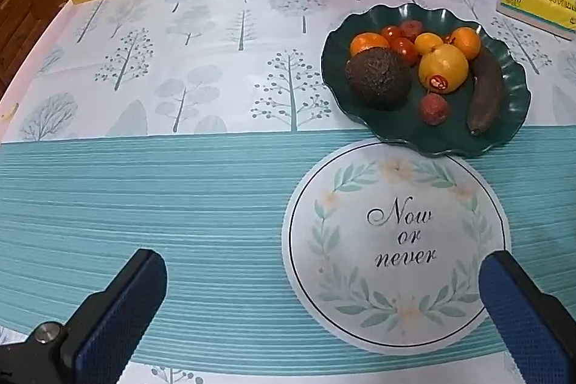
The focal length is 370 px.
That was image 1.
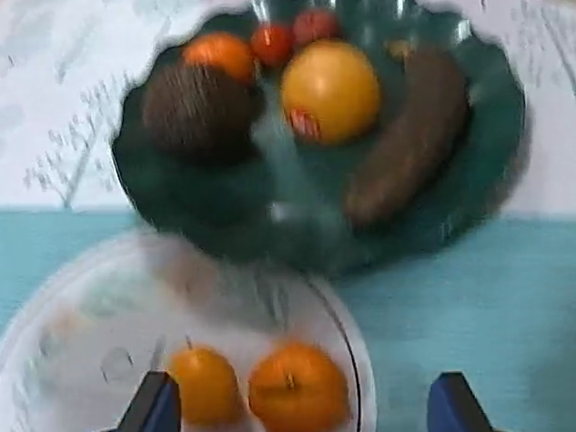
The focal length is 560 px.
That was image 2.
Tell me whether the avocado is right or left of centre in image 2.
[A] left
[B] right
A
